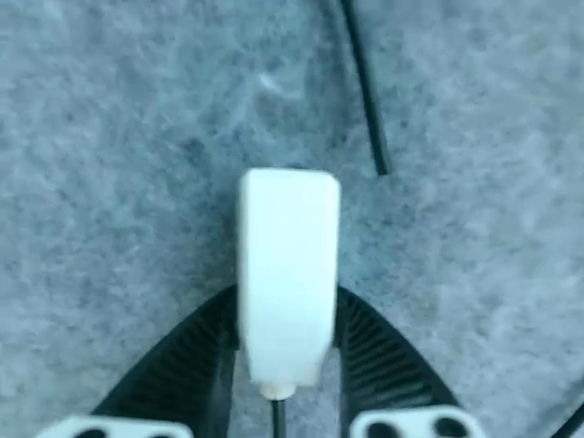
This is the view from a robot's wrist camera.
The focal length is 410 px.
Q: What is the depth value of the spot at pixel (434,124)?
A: The spot at pixel (434,124) sits about 10.7 centimeters away.
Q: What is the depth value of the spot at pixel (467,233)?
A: The spot at pixel (467,233) sits about 11.3 centimeters away.
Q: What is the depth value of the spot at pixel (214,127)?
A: The spot at pixel (214,127) sits about 10.6 centimeters away.
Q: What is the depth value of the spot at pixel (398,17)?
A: The spot at pixel (398,17) sits about 10.2 centimeters away.
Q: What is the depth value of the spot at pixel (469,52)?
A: The spot at pixel (469,52) sits about 10.4 centimeters away.
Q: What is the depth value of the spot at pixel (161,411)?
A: The spot at pixel (161,411) sits about 7.9 centimeters away.
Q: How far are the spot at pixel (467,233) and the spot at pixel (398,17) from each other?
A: About 5.9 centimeters, straight-line.
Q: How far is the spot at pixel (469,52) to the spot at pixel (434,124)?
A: My estimate is 1.9 centimeters.
